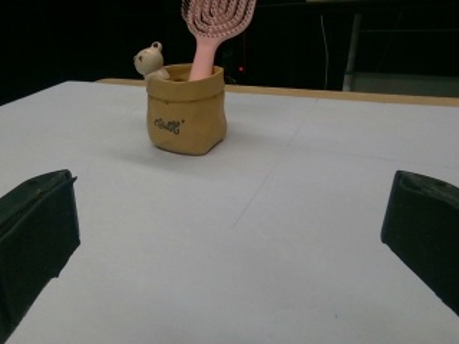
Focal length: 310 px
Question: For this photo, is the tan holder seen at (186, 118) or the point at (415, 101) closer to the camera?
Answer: Should be the tan holder seen at (186, 118).

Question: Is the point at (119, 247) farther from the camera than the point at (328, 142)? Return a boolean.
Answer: False

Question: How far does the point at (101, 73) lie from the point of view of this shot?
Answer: The camera is 1545 millimetres from the point at (101, 73).

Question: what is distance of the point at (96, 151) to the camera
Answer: About 340 millimetres from the camera.

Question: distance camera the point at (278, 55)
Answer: It's roughly 1677 millimetres from the lens.

